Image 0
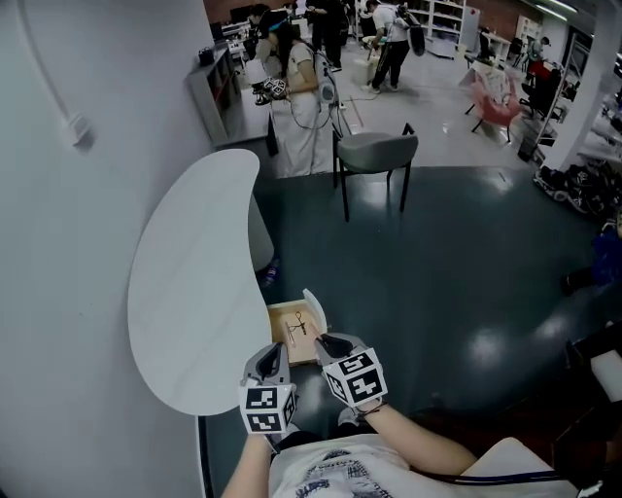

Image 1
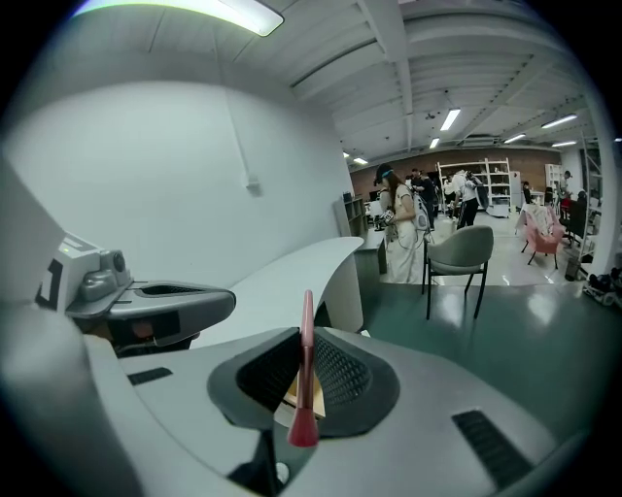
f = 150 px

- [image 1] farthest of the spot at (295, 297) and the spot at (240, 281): The spot at (240, 281).
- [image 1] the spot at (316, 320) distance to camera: 139.6 centimetres.
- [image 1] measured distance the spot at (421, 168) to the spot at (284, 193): 540.9 centimetres.
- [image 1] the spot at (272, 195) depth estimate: 104.6 centimetres.
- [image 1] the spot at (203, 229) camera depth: 68.4 centimetres.
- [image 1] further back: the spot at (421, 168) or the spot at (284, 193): The spot at (421, 168).
